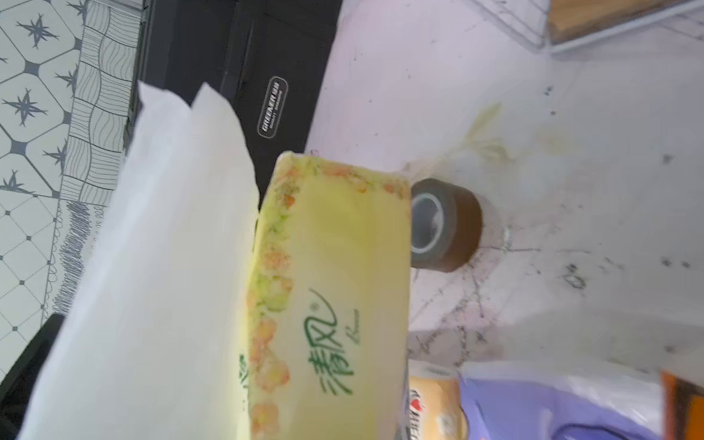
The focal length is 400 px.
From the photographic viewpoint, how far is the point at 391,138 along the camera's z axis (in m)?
0.357

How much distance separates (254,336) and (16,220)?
2.080 feet

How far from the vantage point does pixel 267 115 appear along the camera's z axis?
44.1cm

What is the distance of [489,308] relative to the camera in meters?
0.253

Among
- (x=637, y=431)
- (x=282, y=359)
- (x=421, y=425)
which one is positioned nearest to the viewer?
(x=282, y=359)

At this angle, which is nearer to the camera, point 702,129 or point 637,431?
point 637,431

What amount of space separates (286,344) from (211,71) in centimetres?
37.9

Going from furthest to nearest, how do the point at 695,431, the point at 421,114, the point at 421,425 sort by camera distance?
the point at 421,114, the point at 421,425, the point at 695,431

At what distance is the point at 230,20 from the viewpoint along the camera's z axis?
15.52 inches

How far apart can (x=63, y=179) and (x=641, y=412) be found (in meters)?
0.692

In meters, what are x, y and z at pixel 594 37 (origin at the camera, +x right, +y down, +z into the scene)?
(0.122, -0.086, 0.224)

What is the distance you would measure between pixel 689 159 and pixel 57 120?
0.720m

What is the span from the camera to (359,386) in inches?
3.20

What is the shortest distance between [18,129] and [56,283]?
21.4cm

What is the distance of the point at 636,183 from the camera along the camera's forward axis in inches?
7.95

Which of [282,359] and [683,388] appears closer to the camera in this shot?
[282,359]

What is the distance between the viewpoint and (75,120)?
0.597m

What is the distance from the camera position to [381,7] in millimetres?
400

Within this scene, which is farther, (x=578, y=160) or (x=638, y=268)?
(x=578, y=160)

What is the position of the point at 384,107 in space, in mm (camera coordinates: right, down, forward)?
(27, -93, 372)

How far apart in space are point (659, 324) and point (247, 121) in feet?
1.231

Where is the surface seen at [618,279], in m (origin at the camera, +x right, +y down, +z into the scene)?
(0.126, 0.027, 0.201)

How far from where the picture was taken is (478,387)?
0.198m
